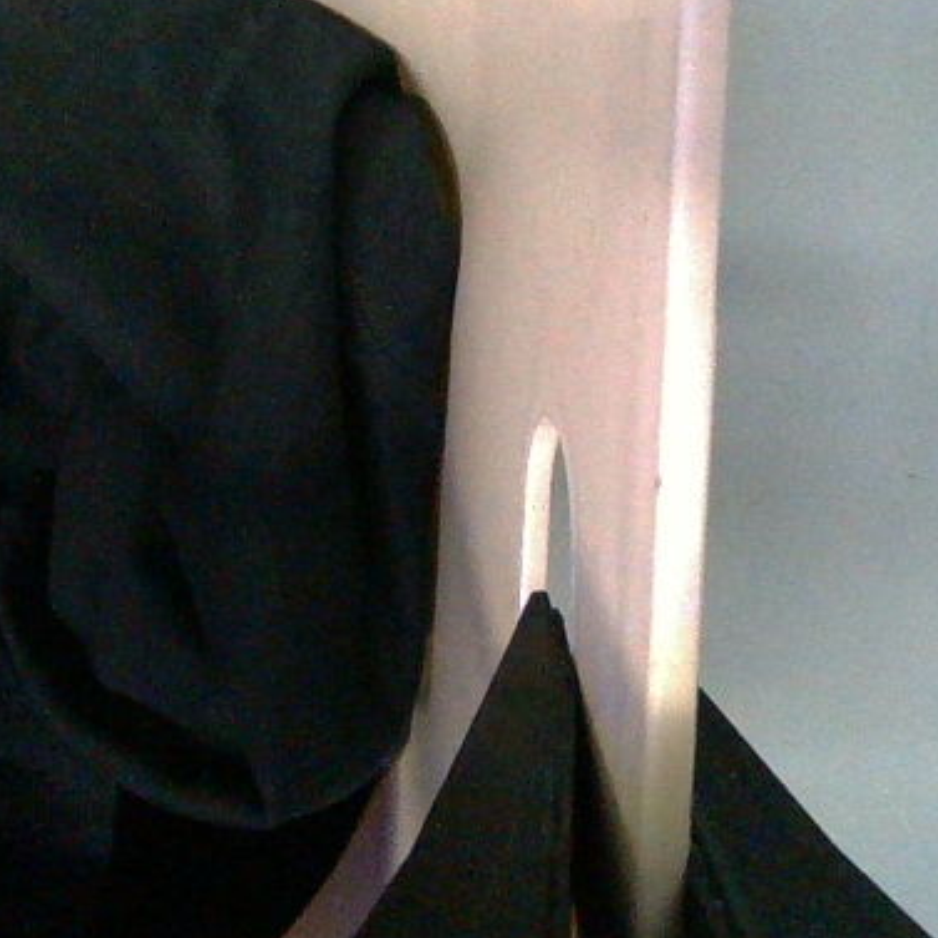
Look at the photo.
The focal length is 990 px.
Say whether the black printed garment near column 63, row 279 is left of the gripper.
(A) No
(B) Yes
B
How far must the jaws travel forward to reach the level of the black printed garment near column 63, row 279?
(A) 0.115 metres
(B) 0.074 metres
A
